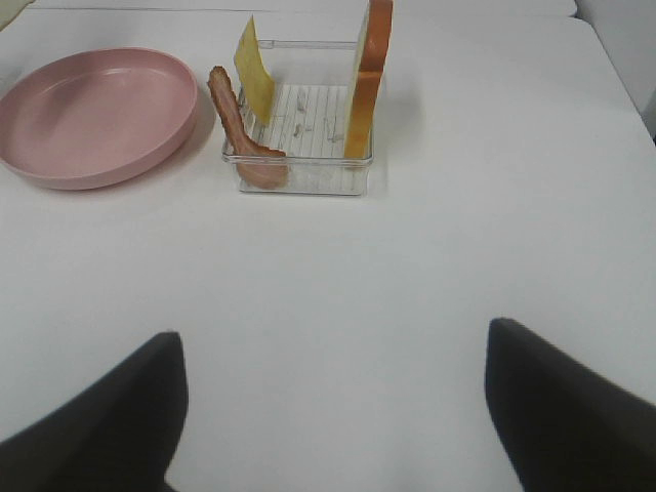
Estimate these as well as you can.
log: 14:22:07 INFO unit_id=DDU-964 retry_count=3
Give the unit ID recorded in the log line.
DDU-964

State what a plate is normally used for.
Serving or holding food.

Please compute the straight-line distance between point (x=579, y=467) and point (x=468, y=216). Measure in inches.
About 15.2 in apart.

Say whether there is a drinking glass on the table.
No, there isn't.

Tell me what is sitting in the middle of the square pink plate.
The plate is round, and it's empty.

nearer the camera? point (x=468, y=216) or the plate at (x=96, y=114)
Looks like point (x=468, y=216).

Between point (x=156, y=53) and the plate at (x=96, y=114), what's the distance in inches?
I get 3.8 in.

